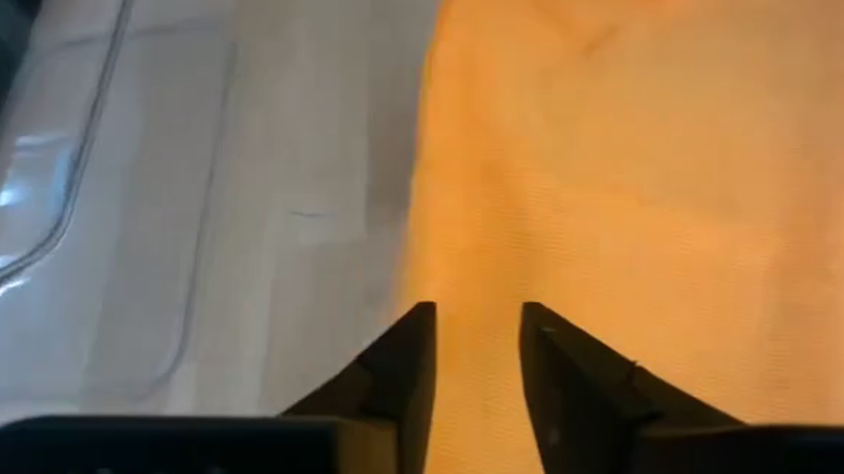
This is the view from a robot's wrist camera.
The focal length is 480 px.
From the jaws, how far left or right is the orange cloth at pixel (656,163)? Tell me briefly.
Answer: For the orange cloth at pixel (656,163): 0.090 metres right.
Robot self-check: advance 0.3 metres in gripper direction; still short of the orange cloth at pixel (656,163)? Reply YES or NO.
Answer: NO.
vertical offset, wrist-cam image, gripper line to the orange cloth at pixel (656,163)
Answer in a sentence.
Answer: Move 0.014 metres up.
